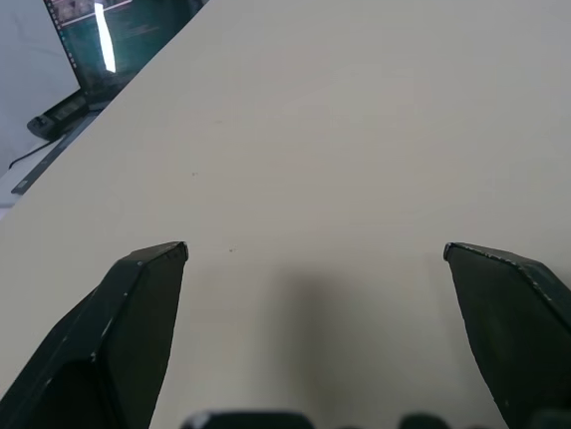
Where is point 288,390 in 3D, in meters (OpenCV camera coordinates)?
(0.001, 0.045, 0.098)

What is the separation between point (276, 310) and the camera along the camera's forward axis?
11.6 cm

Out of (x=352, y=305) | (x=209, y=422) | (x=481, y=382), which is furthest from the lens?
(x=352, y=305)

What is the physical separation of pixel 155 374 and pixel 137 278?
21 mm

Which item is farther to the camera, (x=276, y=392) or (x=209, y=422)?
(x=276, y=392)

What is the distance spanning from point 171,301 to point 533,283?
74 mm

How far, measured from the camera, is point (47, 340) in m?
0.06

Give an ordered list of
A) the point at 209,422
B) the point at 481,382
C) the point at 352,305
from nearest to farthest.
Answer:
the point at 209,422, the point at 481,382, the point at 352,305

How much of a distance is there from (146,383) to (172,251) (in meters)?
0.03

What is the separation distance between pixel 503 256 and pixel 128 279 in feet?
0.24

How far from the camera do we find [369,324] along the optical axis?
0.340 ft

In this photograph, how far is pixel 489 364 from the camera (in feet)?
0.26

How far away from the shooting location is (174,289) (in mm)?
92

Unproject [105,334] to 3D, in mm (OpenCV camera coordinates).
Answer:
(-28, 19, 60)

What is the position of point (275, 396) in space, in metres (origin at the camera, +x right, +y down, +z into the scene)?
(-0.003, 0.046, 0.098)

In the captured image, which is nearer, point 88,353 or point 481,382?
point 88,353

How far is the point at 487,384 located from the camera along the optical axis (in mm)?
80

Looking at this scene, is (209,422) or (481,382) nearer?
(209,422)

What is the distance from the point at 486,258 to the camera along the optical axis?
83mm

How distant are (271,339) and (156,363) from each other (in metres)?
0.04

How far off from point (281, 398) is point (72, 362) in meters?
0.06

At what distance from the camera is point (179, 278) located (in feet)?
0.31

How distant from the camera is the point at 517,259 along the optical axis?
7.6 centimetres
